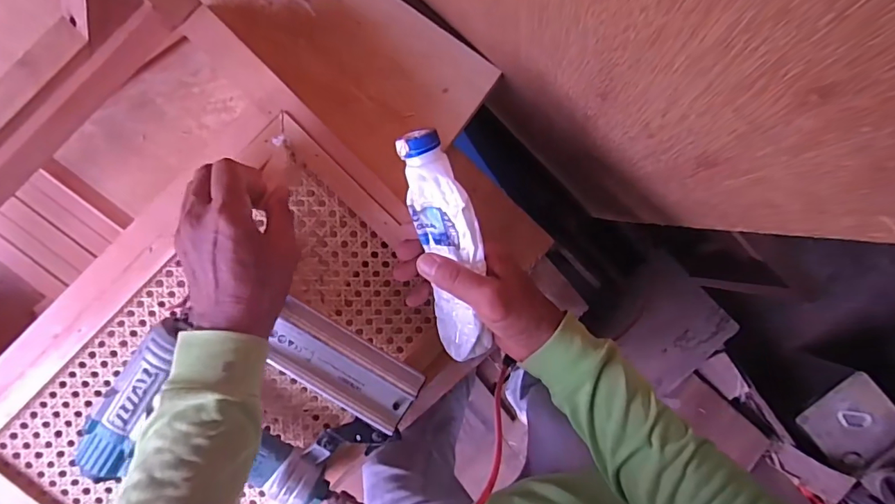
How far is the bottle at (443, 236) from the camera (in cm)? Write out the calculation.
Endpoints: (422, 128), (478, 356)
Physical size ≈ 19.2 cm
Apparent size = sqrt((478 - 422)^2 + (356 - 128)^2) = 235 px
Focal length ≈ 470 px
Distance = focal length * physical size / apparent size = 470 * 19.2 / 235 = 38.4 cm
